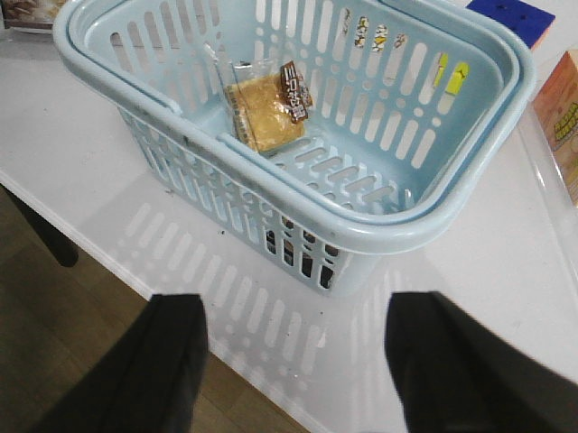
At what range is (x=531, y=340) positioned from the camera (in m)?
0.40

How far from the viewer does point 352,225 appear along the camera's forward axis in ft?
0.79

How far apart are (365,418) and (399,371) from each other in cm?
29.8

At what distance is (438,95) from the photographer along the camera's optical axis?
0.39 m

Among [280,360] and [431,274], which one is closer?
[280,360]

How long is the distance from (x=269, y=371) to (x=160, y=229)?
0.574 ft

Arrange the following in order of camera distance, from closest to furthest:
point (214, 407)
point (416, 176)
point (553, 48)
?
point (416, 176) < point (553, 48) < point (214, 407)

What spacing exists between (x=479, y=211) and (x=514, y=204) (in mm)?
42

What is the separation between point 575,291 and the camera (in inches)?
16.79

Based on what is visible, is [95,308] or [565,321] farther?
[95,308]

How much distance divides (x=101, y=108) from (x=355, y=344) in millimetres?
391

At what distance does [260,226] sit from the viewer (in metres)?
0.37

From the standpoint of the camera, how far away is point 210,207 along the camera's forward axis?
16.69 inches

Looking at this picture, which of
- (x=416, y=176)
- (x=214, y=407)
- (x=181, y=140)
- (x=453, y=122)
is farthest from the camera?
(x=214, y=407)

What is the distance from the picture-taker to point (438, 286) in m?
0.42

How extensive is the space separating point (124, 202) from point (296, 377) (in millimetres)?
245

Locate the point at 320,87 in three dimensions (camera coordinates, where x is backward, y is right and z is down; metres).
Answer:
(-0.475, 0.036, -0.126)

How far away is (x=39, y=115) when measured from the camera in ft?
1.71

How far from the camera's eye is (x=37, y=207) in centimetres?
45.6

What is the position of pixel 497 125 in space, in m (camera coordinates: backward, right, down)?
(-0.286, 0.134, -0.051)

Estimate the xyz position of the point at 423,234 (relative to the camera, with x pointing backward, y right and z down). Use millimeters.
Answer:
(-245, 75, 16)

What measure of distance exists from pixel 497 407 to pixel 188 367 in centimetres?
5.7

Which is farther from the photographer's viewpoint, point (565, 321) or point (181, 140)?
point (565, 321)
